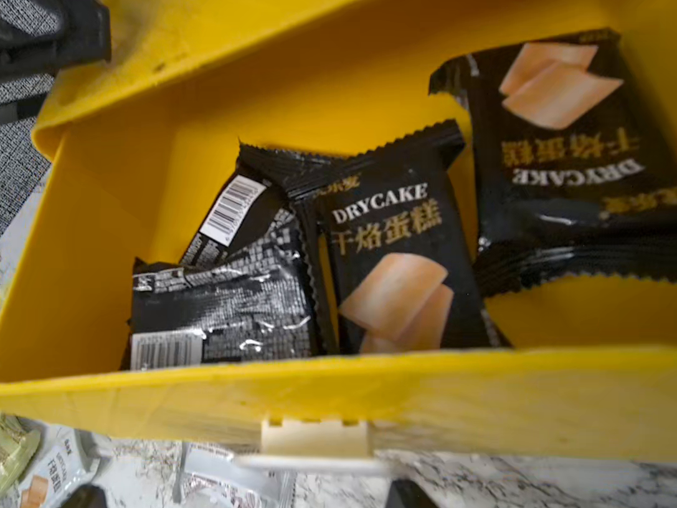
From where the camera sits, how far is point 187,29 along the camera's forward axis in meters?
0.129

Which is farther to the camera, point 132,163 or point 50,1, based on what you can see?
point 132,163

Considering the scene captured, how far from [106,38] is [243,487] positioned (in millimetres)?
247

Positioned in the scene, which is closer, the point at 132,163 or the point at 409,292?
the point at 409,292

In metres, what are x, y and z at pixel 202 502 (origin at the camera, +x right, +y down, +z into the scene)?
(-0.096, 0.164, 0.275)

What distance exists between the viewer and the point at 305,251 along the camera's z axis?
0.130m

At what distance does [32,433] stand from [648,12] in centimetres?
46.1

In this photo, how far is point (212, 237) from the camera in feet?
0.489

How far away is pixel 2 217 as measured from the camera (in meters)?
0.585

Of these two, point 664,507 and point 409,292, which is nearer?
point 409,292

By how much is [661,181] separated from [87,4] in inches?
6.40

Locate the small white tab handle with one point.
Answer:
[312,433]

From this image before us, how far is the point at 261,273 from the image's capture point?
0.428ft

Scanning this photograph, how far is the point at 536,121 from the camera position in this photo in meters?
0.130

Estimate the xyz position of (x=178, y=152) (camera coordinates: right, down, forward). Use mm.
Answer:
(-77, -45, 189)

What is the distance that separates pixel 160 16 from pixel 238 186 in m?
0.061

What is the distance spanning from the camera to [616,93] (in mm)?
133

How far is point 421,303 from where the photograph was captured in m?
0.117
